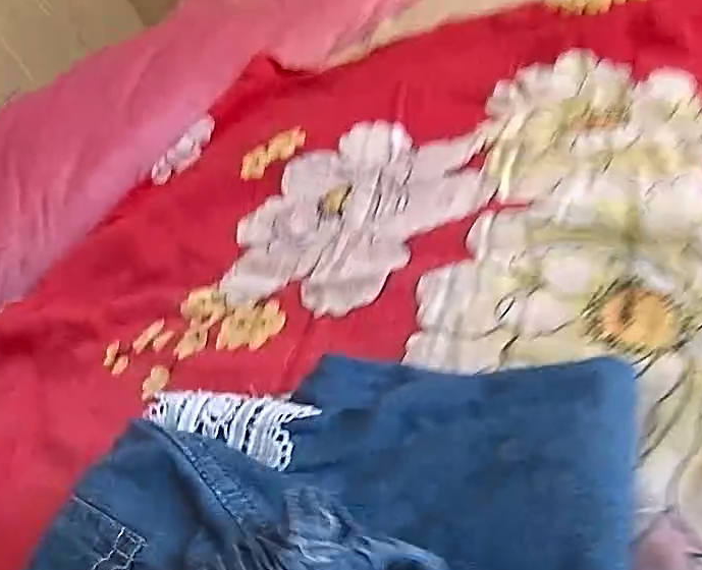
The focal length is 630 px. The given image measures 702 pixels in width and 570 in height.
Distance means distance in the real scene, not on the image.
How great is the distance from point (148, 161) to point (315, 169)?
324 mm

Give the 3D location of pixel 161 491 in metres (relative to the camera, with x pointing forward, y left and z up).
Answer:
(0.177, 0.058, -0.061)

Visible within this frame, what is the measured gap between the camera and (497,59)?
399mm

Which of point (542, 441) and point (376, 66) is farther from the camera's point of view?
point (376, 66)

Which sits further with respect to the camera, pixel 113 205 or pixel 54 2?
pixel 54 2

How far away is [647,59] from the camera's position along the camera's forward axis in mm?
338

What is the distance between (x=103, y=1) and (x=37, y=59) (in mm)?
493

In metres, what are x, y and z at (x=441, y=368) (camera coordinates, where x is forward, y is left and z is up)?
(0.224, -0.033, -0.030)

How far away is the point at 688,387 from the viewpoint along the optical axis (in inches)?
6.74

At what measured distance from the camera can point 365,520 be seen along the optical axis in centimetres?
16.6

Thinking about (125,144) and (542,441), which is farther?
(125,144)

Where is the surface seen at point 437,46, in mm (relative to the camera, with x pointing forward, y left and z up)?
(486, -68, 200)

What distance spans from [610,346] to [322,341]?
0.403 ft

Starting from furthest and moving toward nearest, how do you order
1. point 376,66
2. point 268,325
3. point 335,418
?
point 376,66
point 268,325
point 335,418

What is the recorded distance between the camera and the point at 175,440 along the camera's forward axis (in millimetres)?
194

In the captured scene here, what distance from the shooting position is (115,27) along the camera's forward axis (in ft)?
8.881

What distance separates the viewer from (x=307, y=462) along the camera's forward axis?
18.4 centimetres

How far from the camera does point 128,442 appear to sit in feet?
0.667

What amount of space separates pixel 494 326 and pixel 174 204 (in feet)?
0.963

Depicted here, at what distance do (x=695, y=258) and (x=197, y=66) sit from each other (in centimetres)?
59.9

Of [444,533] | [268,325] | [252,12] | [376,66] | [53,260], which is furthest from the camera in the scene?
[252,12]

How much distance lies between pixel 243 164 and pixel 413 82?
0.418 feet

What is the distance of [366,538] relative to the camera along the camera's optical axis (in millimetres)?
141
